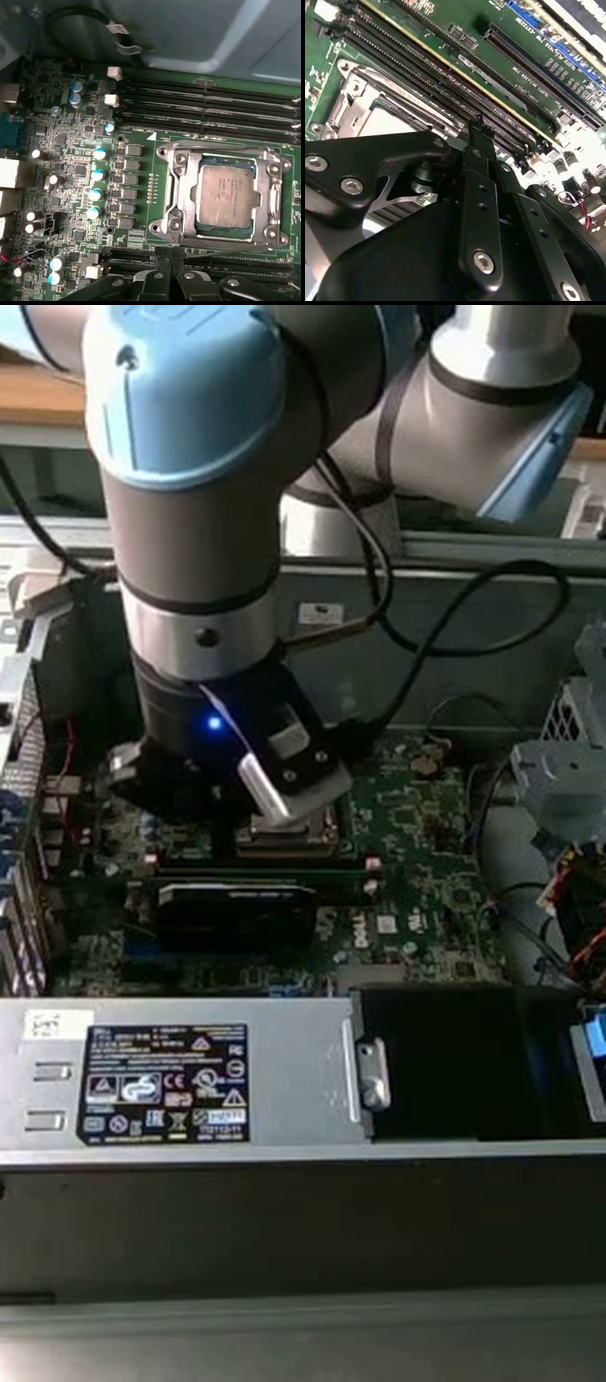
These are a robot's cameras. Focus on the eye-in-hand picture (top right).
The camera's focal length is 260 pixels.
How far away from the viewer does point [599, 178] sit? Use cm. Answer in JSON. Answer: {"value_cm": 18.4}
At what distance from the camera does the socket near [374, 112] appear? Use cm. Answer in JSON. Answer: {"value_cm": 16.7}
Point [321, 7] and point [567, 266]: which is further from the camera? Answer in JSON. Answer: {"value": "point [321, 7]"}
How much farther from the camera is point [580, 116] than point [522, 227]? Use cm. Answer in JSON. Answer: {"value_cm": 6.5}
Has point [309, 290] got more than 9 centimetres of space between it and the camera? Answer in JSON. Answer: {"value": true}
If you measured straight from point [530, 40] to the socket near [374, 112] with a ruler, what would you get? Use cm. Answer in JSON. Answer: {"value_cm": 10.4}
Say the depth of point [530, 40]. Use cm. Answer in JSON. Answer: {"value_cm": 14.0}
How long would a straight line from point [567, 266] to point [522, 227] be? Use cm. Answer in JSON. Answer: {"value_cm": 1.7}
